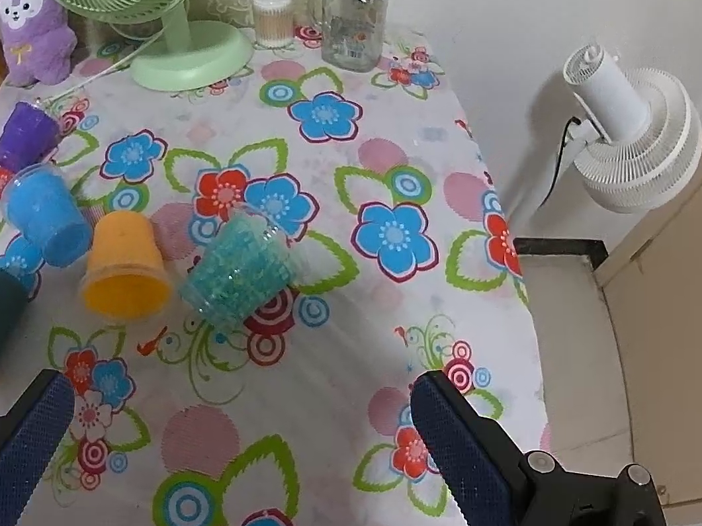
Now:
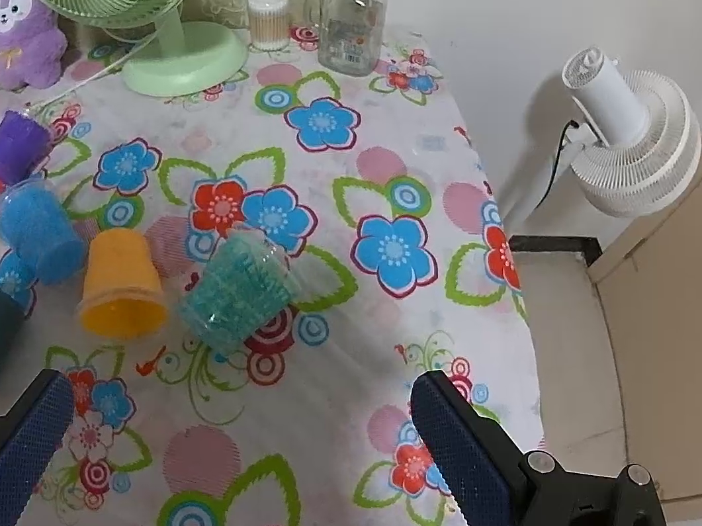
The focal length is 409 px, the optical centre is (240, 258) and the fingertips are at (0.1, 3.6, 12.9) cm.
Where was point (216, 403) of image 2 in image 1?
[215, 383]
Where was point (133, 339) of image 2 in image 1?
[135, 318]
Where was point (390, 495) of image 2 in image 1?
[391, 479]
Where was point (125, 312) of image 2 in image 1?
[128, 291]
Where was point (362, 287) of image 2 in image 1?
[363, 271]
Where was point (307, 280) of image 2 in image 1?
[308, 262]
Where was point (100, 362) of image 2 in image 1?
[101, 342]
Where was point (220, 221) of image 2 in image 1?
[223, 208]
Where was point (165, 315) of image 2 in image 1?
[167, 295]
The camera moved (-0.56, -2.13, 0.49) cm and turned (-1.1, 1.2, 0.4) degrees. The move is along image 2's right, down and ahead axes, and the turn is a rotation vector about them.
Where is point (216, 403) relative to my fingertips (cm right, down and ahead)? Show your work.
Same point in image 1: (215, 383)
Lens distortion: too large to triangulate
Depth by eye ~ 29.7 cm
Right of the camera ~ -1.9 cm
Down from the camera ~ 11.1 cm
Offset = (right, down, depth) - fingertips = (-1.9, 11.1, 29.7) - (0.1, 3.6, 12.9) = (-2.0, 7.5, 16.8) cm
Between the fingers? no
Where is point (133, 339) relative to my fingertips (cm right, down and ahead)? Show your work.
Same point in image 1: (135, 318)
Lens distortion: small
With the camera's turn undone = (135, 318) rotated by (1.1, -1.2, -0.4) degrees = (127, 311)
Shift in y = 311 - 339 = -28 px
Pixels from centre = 311 - 258 = 53 px
Depth = (focal length * move down - pixels from centre * move ahead) / shift = (409 * (-2.13) - 53 * 0.49) / (-28) = (-871.17 - 25.97) / (-28) = -897.14 / (-28) = 32.0 cm
Right of the camera ~ -8.8 cm
Down from the camera ~ 6.6 cm
Offset = (right, down, depth) - fingertips = (-8.8, 6.6, 32.0) - (0.1, 3.6, 12.9) = (-8.9, 3.0, 19.1) cm
Between the fingers? no
